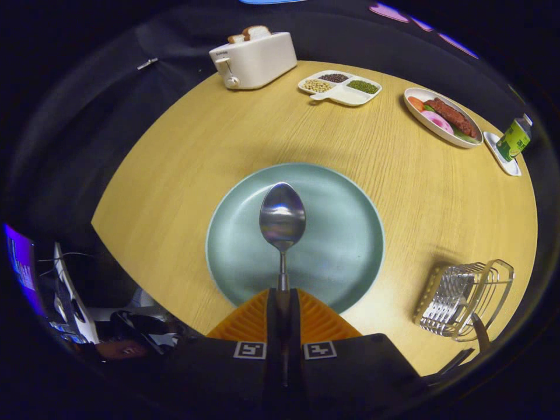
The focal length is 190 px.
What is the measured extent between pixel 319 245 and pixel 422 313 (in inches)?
6.58

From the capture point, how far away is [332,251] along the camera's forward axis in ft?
0.680

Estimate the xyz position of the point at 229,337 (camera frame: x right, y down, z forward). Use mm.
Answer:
(-25, 71, 71)

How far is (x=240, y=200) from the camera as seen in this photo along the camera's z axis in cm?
23.7

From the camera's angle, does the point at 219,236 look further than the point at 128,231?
No

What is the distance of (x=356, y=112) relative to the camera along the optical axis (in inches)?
11.70

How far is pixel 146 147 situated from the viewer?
0.386 m

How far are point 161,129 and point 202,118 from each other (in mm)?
143

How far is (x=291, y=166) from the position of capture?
0.763ft

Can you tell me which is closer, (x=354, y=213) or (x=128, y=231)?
(x=354, y=213)

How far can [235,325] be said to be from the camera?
3.27 inches

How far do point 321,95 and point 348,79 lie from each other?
131mm

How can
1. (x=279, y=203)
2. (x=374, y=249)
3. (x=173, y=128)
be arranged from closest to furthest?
(x=279, y=203) → (x=374, y=249) → (x=173, y=128)

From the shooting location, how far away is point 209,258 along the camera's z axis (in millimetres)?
204

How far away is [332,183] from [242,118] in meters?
0.253

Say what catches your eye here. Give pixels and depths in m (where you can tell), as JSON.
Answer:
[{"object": "dark handle", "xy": [481, 331]}, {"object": "wire cutlery holder", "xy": [461, 301]}, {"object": "green bottle", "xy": [514, 139]}, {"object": "metal spoon", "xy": [281, 217], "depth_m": 0.164}, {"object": "white toaster", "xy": [253, 59]}, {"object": "round pale green plate", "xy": [340, 256], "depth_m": 0.203}]

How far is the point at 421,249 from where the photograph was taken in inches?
7.49

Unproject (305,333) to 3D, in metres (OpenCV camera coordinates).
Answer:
(0.012, 0.070, 0.075)
